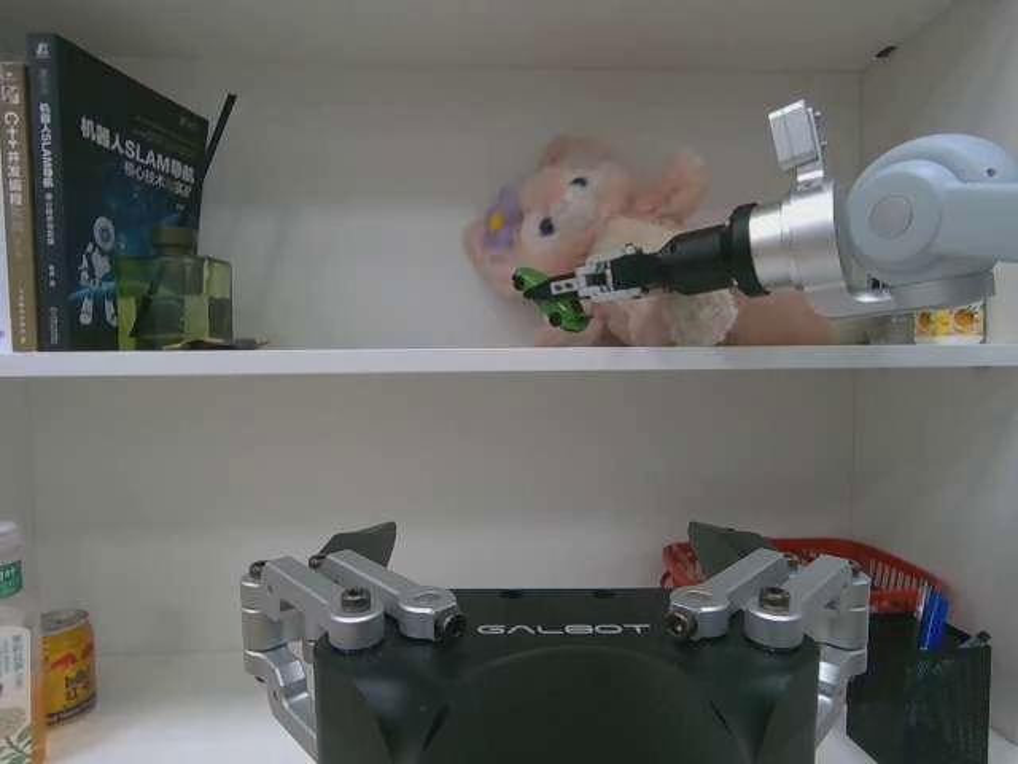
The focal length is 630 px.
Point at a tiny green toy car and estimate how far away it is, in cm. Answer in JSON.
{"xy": [563, 311], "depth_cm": 54.2}
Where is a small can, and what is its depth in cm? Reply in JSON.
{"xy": [69, 640], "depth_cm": 58.0}
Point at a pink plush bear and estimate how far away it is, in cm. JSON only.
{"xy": [581, 207], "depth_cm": 64.4}
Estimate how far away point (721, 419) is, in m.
0.747
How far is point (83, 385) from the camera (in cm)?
69.6
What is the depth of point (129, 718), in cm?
59.2
